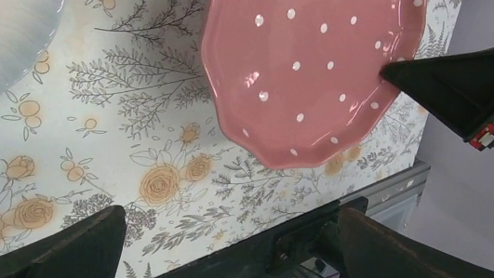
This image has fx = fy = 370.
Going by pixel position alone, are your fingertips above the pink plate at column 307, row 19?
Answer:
No.
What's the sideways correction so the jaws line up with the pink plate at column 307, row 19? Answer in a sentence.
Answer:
Measured left/right from the fingertips, the pink plate at column 307, row 19 sits 5 centimetres right.
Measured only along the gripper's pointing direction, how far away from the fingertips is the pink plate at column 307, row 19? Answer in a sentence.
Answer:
Measured along the approach axis, the fingertips are short of the pink plate at column 307, row 19 by 15 centimetres.
